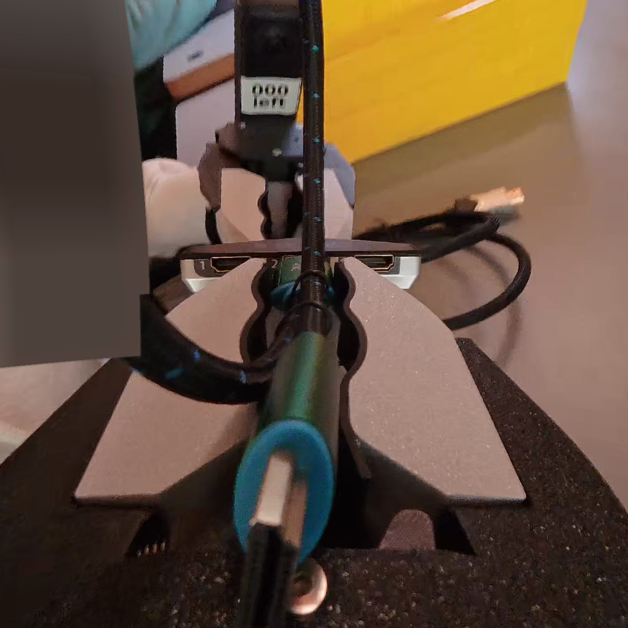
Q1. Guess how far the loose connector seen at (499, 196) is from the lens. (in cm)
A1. 30.8

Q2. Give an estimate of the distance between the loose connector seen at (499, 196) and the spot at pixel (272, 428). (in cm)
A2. 30.3

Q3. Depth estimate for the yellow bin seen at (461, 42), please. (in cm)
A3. 34.6

